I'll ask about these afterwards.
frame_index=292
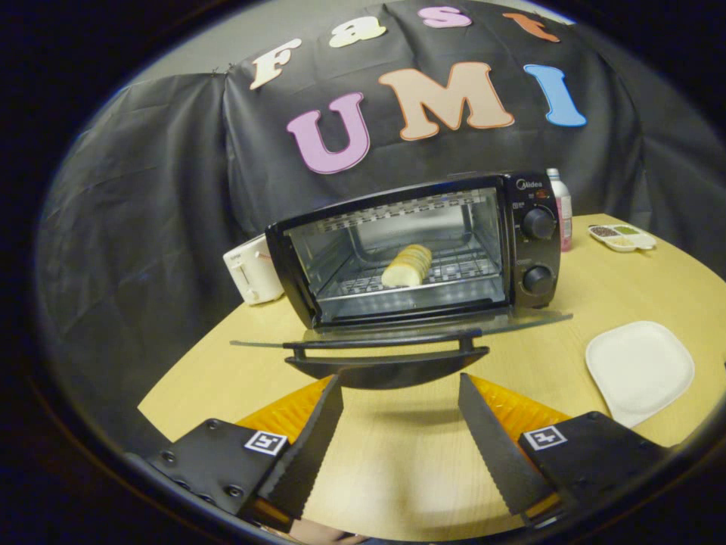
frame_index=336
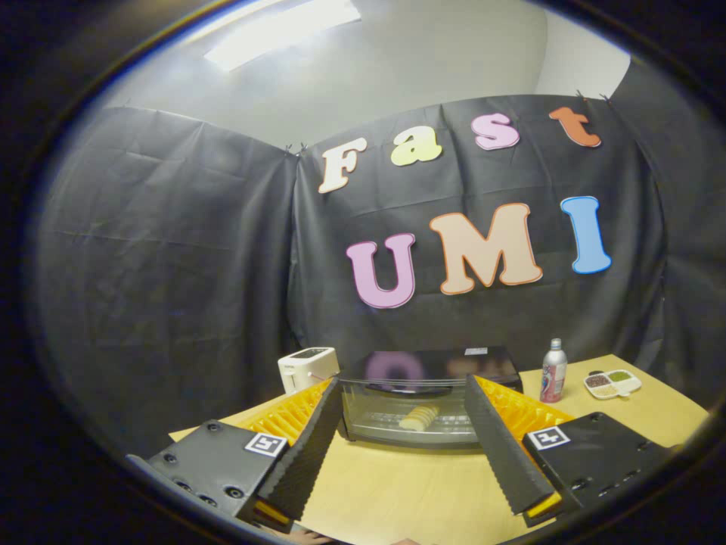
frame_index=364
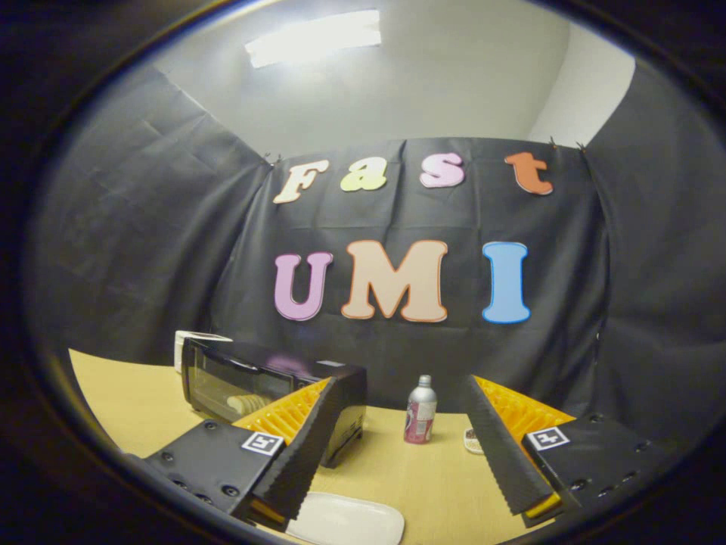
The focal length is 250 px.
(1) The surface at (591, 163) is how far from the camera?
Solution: 66 centimeters.
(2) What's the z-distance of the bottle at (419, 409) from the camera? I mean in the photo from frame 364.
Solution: 43 centimeters.
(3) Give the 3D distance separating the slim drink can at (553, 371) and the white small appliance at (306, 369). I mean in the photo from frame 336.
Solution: 66 centimeters.
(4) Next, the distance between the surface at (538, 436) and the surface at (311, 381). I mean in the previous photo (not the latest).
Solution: 69 centimeters.
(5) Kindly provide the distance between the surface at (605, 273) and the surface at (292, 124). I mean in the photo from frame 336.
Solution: 186 centimeters.
